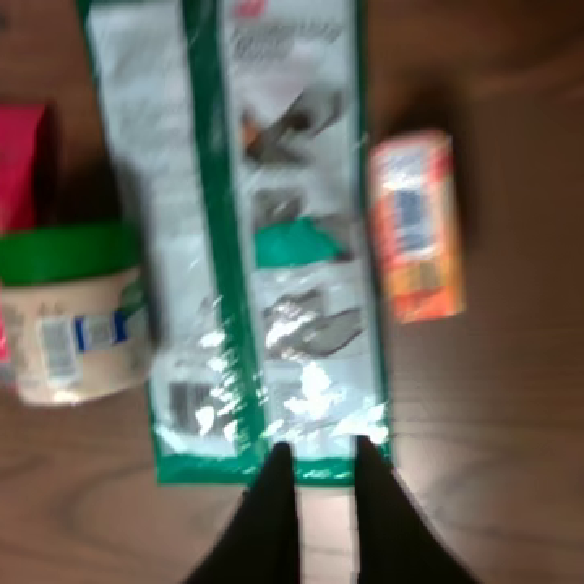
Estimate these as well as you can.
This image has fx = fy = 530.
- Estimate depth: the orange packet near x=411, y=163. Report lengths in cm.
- 20.4 cm.
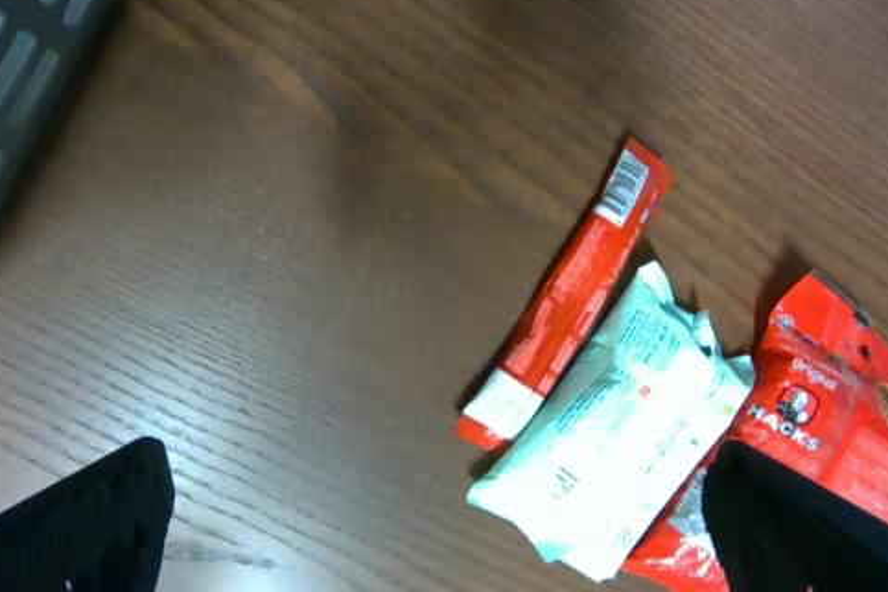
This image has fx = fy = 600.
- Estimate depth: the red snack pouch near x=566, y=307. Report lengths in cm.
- 26.8 cm.
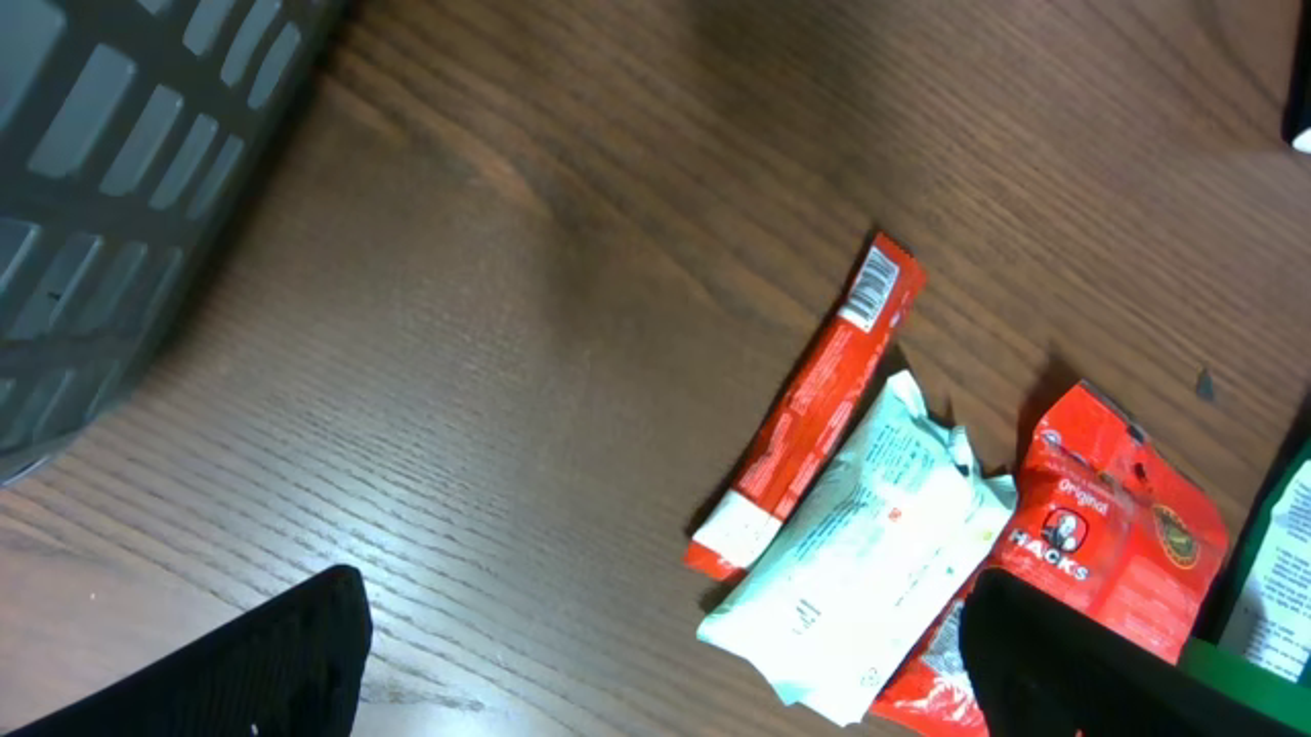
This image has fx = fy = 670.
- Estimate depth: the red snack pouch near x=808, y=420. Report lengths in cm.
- 26.8 cm.
